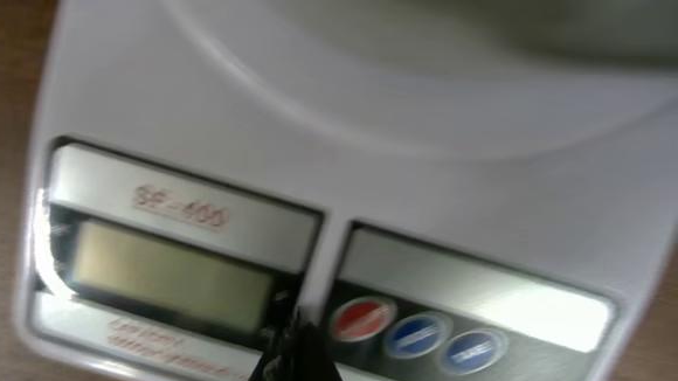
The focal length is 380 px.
### How long is the blue TARE button at x=419, y=332 in reality?
That's around 17 millimeters.

### Please, the length of the display at x=149, y=269?
I'd guess 51 millimeters.

### If I'm looking through this camera, how far away is the scale at x=310, y=153?
It's 88 millimeters away.

